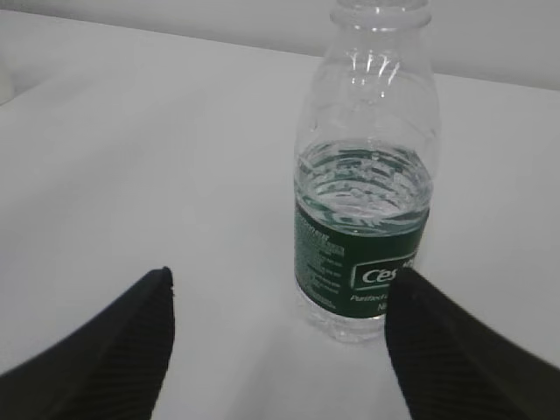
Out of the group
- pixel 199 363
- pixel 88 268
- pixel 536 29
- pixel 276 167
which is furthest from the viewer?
pixel 536 29

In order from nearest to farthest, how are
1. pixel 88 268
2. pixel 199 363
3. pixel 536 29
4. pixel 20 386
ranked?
1. pixel 20 386
2. pixel 199 363
3. pixel 88 268
4. pixel 536 29

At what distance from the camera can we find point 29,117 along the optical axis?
445mm

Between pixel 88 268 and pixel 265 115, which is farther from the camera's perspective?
pixel 265 115

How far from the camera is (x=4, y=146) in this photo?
40.1 cm

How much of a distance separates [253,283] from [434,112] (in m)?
0.256

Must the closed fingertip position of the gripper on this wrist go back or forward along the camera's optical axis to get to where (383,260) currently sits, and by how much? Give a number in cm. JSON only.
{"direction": "forward", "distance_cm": 6.1}

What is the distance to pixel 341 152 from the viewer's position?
168 millimetres

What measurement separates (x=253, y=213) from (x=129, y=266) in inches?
3.56

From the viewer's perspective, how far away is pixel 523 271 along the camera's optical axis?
0.259 m

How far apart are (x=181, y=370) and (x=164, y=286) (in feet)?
0.428

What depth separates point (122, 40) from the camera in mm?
613

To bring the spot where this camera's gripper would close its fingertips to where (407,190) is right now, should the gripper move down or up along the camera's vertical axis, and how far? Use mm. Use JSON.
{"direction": "up", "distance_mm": 27}

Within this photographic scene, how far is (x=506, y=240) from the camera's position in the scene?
0.919 feet

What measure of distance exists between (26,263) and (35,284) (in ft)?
0.075

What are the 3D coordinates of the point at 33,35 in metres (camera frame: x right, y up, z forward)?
(-0.375, 0.239, 0.653)

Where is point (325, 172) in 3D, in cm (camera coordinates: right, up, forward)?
(1.8, 0.9, 17.3)

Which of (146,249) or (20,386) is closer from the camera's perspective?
(20,386)

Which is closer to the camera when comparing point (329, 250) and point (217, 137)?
point (329, 250)

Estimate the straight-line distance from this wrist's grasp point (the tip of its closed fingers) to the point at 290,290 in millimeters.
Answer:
138

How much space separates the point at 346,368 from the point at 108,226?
192mm

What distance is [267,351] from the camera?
225 mm

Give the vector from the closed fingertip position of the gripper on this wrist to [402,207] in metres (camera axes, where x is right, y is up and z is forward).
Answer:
(0.050, 0.020, 0.052)

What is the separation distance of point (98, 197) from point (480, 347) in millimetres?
312

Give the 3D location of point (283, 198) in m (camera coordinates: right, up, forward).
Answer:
(0.001, -0.003, 0.323)

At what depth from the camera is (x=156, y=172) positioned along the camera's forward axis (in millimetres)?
356

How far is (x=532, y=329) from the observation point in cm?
22.9
